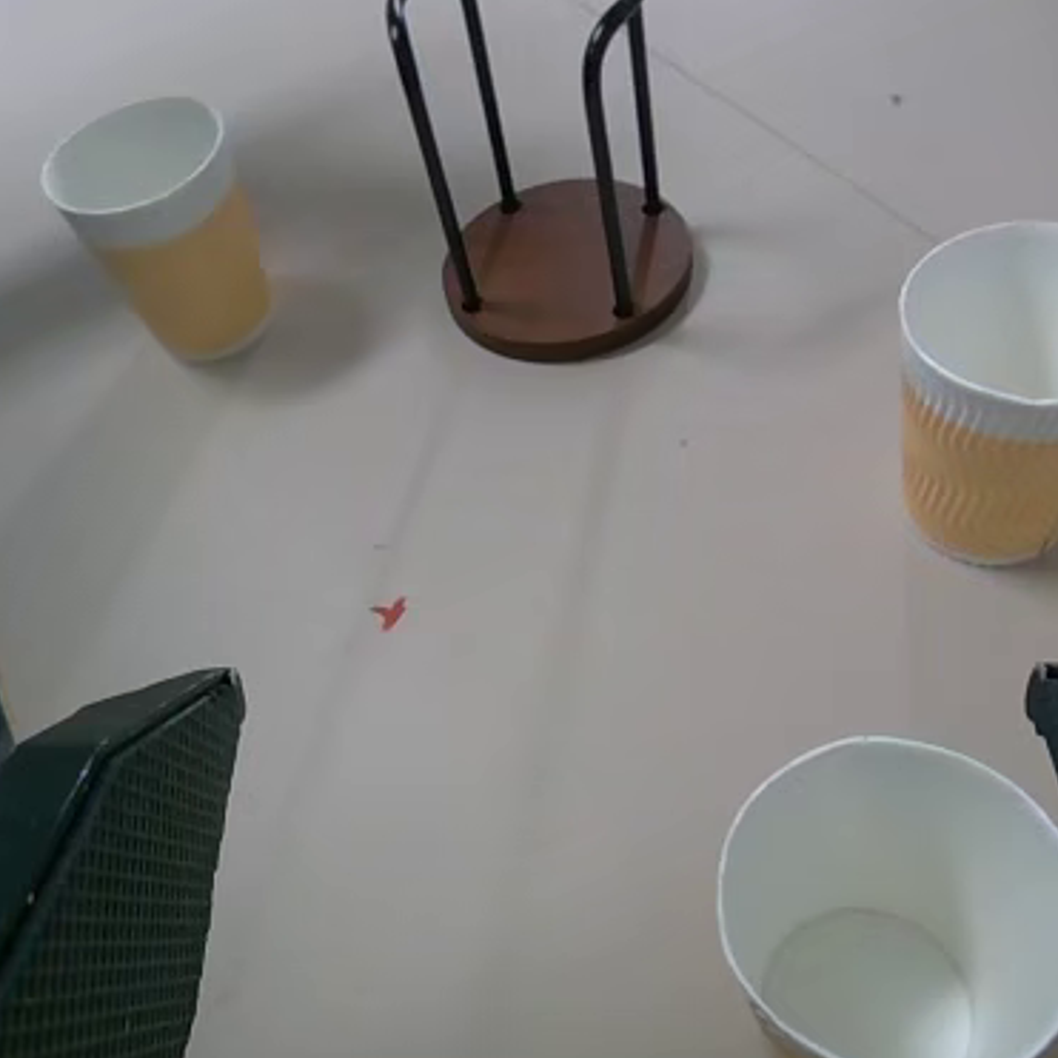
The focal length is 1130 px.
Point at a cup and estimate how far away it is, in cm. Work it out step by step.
Position in the image: (1036, 329)
Endpoints: (1038, 223), (1038, 554)
Apparent span = 554 - 223 = 331 px
Actual span ≈ 9.9 cm
Distance from the camera = focal length · actual span / apparent span = 1130 · 9.9 / 331 = 33.8 cm
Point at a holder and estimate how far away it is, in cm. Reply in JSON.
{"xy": [543, 286], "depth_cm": 45.4}
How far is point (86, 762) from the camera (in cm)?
7.5
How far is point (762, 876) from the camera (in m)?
0.255
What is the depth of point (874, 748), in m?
0.235
